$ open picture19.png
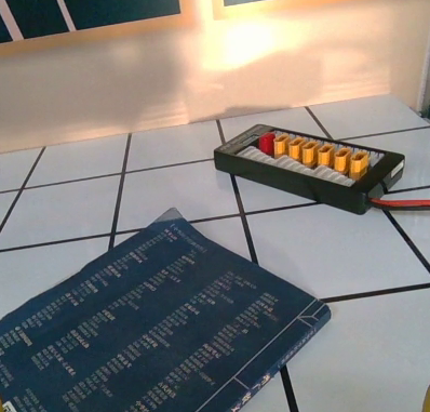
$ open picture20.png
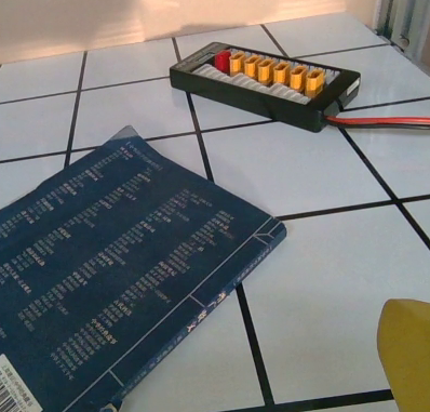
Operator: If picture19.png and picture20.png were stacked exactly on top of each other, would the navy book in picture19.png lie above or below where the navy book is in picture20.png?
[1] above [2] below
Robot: [2] below
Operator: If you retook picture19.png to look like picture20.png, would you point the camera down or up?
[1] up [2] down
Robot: [2] down
